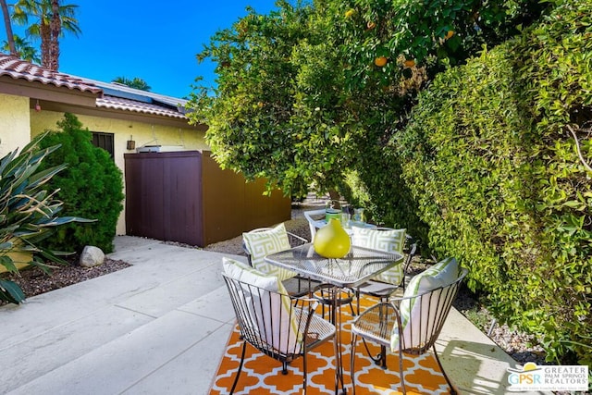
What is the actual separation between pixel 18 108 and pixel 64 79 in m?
1.03

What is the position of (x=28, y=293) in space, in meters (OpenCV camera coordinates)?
(-3.89, 1.40, 4.73)

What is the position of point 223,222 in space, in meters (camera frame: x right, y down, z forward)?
(-1.79, 0.61, 8.02)

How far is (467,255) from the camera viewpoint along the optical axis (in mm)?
3385

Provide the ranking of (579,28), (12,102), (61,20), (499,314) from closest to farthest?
(579,28)
(499,314)
(12,102)
(61,20)

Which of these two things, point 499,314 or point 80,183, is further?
point 80,183

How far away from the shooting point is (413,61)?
4062mm

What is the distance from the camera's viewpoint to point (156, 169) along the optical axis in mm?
8078

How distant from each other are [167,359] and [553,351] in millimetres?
3198

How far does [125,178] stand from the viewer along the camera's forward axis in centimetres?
870

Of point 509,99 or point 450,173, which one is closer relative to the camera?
point 509,99

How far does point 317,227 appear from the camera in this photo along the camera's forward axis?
18.9 ft

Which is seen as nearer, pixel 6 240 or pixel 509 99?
pixel 509 99

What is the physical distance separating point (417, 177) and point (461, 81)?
1273 mm

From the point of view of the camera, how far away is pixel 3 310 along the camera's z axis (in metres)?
4.22

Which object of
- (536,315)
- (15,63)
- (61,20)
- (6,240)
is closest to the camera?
(536,315)

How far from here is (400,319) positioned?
2.48 m

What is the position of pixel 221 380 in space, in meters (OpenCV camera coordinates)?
(-0.64, 1.57, 2.79)

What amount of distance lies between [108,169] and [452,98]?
6425mm

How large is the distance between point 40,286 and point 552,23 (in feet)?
22.3

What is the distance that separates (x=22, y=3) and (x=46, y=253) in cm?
1476

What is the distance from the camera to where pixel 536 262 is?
241 cm

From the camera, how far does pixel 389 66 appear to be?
13.1ft
